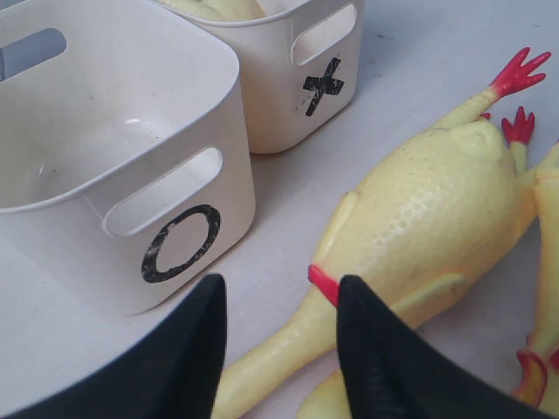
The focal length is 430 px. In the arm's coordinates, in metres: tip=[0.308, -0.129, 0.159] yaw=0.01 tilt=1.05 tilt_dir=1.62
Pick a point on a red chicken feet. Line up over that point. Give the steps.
Red chicken feet: pixel (515, 78)
Going straight down, the gripper lands: below the picture
Error right in the picture ≈ 0.157 m
Error up in the picture ≈ 0.196 m
Picture right, in the arm's axes = (cos(yaw), sin(yaw)) = (cos(0.01), sin(0.01)) = (1.000, 0.010)
Picture up, in the arm's axes = (-sin(yaw), cos(yaw)) = (-0.010, 1.000)
Move = error right × picture right + error up × picture up = 0.157 × (1.000, 0.010) + 0.196 × (-0.010, 1.000) = (0.155, 0.198) m
Goal = tip + move = (0.308, -0.129) + (0.155, 0.198) = (0.463, 0.069) m
Length of the move = √(0.155² + 0.198²) = 0.251 m
Already lined up (within 0.02 m)? 0.251 ≥ 0.02, so no
